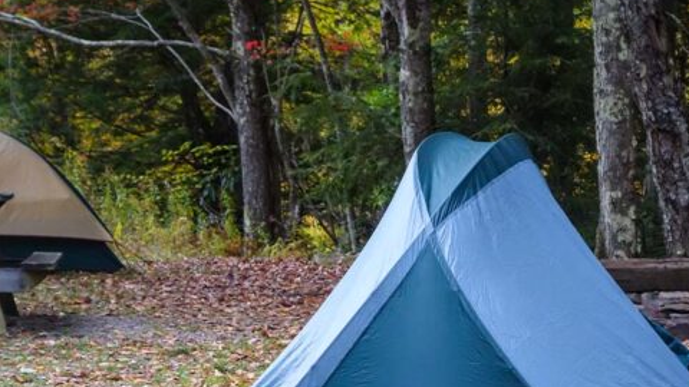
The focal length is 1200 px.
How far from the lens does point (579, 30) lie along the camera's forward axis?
1391cm

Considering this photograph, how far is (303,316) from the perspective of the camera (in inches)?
437

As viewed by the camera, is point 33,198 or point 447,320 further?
point 33,198

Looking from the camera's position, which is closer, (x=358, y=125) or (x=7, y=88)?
(x=358, y=125)

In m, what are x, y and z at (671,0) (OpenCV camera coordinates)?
(4.19, -2.48, 15.30)

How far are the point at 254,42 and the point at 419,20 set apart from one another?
4798 millimetres

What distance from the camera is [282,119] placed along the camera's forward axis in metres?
18.5

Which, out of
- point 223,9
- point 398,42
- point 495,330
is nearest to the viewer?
point 495,330

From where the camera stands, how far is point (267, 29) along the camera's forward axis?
64.0 feet

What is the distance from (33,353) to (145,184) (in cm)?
1085

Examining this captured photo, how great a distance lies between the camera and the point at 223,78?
17.9 metres

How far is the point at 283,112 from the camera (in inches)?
734

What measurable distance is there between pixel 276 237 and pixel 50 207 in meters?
5.84

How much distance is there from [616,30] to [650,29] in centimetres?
34

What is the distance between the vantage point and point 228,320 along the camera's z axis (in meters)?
10.9

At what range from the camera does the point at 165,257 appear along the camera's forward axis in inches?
601

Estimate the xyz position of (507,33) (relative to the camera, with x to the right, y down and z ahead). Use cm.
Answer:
(189, -186, 1392)

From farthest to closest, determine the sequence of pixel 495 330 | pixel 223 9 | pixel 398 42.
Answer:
pixel 223 9, pixel 398 42, pixel 495 330

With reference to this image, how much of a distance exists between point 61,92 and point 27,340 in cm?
1146

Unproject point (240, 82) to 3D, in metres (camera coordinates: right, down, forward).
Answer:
(-1.50, -1.60, 17.50)

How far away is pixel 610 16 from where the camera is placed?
11168 mm

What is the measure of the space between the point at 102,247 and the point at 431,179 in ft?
25.1

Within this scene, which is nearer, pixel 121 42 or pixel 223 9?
pixel 121 42
